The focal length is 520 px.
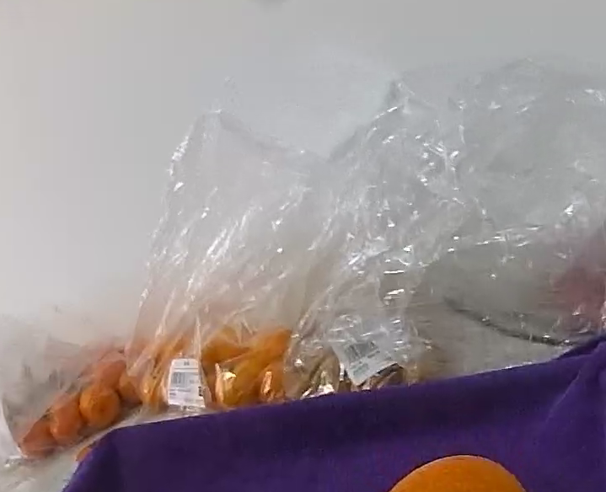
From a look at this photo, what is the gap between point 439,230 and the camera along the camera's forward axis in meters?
0.282

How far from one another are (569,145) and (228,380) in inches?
10.41

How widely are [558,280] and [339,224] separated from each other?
0.503ft

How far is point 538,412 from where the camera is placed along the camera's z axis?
0.743ft

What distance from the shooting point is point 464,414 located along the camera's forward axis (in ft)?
0.802

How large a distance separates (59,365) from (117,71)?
0.862 ft

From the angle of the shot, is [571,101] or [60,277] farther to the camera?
[60,277]

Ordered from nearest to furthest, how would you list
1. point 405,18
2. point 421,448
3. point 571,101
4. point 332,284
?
point 571,101
point 421,448
point 332,284
point 405,18

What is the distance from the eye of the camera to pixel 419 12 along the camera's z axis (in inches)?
14.58

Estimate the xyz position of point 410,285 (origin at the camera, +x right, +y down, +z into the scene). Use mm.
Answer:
(62, 22, 295)

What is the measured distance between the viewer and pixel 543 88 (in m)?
0.185

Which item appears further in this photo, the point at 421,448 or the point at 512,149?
the point at 421,448

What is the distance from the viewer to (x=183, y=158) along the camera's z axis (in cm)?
36.5

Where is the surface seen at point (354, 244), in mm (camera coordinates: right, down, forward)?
(33, -1, 338)

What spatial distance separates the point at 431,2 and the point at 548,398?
0.304 meters

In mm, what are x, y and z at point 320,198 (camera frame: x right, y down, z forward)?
(12, -34, 377)

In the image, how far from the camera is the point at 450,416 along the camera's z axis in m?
0.248

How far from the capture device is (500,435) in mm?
230

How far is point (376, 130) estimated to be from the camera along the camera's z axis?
1.263 ft

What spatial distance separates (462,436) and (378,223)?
0.138 meters

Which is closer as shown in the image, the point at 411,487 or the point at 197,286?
the point at 411,487

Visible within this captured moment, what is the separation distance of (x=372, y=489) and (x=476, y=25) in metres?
0.332

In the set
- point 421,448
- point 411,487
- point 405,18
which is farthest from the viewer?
point 405,18
